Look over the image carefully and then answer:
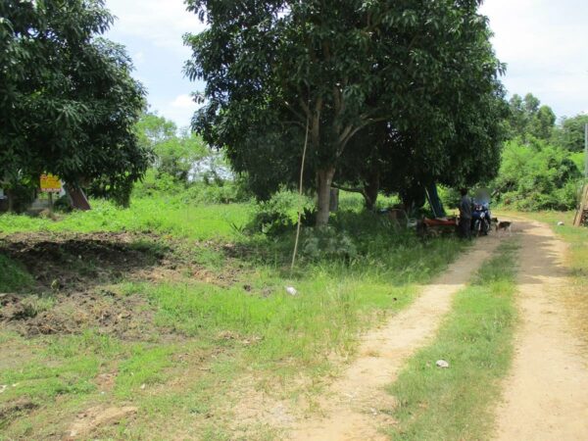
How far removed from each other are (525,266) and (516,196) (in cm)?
2042

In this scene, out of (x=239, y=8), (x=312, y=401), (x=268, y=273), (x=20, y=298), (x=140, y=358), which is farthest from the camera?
(x=239, y=8)

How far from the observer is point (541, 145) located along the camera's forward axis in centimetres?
3105

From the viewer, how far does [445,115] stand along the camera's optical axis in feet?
42.2

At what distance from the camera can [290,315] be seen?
7.11 metres

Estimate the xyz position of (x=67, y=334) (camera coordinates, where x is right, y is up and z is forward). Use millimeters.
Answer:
(-2734, -1376, 6465)

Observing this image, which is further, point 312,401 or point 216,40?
point 216,40

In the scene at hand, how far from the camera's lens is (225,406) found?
461 centimetres

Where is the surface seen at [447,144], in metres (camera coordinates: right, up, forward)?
(4.61, 2.28, 16.12)

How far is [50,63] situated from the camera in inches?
410

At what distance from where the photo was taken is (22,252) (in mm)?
11133

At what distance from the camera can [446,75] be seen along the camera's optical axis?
11.9 m

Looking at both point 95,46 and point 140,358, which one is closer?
point 140,358

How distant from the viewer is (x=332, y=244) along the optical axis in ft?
38.6

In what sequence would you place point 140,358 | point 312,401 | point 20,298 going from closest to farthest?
1. point 312,401
2. point 140,358
3. point 20,298

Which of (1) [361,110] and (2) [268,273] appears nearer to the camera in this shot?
(2) [268,273]

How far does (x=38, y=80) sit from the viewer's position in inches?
397

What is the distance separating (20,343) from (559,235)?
1559cm

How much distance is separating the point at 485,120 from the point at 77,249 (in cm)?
1241

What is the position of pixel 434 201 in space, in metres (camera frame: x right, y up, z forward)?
(5.28, 0.72, 20.12)

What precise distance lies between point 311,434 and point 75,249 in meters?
9.40

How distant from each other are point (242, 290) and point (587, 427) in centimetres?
570

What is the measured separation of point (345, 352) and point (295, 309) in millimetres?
1555
